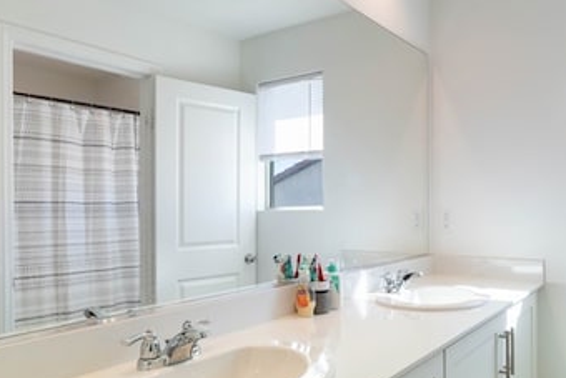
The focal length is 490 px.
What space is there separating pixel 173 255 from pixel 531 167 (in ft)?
5.49

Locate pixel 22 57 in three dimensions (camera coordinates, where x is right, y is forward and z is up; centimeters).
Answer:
(-54, 115, 28)

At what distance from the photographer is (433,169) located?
2515mm

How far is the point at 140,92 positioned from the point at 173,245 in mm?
428

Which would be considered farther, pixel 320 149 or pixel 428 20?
pixel 428 20

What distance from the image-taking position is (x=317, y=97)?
2.00 metres

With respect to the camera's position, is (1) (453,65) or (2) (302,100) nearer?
(2) (302,100)

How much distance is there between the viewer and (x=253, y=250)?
1.67 metres

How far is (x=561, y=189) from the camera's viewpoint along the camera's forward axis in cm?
208

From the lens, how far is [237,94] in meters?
1.67

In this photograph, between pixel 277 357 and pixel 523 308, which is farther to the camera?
pixel 523 308

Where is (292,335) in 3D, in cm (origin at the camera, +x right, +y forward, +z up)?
(3, 142, -43)

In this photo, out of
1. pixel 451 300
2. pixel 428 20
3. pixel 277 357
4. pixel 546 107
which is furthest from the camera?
pixel 428 20

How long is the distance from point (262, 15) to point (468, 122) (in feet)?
4.06

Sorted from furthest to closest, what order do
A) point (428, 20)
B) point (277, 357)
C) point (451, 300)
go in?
point (428, 20)
point (451, 300)
point (277, 357)

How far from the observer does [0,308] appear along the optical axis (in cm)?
110

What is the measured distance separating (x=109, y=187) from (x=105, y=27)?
39 centimetres

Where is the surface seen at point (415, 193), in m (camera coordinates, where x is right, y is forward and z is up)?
(0.69, 2.46, -0.03)

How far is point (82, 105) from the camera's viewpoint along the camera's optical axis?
1.25 m

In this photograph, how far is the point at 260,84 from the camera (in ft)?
5.74

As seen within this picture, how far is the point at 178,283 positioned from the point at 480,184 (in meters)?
1.60

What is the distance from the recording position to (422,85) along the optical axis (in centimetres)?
253

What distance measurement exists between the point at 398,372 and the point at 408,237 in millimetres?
1390
